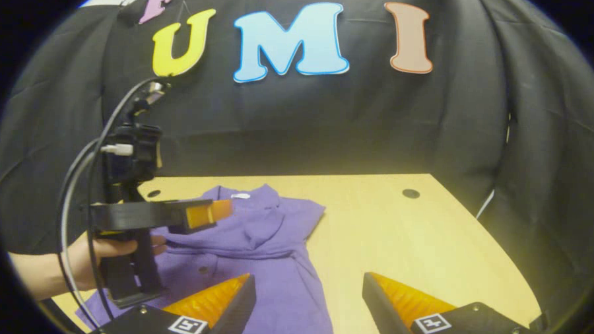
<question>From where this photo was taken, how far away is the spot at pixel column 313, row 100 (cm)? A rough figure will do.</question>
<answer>about 60 cm</answer>
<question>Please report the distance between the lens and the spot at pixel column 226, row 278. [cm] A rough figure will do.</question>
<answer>about 30 cm</answer>
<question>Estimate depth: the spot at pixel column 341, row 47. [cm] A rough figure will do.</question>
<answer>about 52 cm</answer>
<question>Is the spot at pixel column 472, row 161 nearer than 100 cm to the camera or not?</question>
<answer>yes</answer>
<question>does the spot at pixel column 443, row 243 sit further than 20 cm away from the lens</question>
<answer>yes</answer>
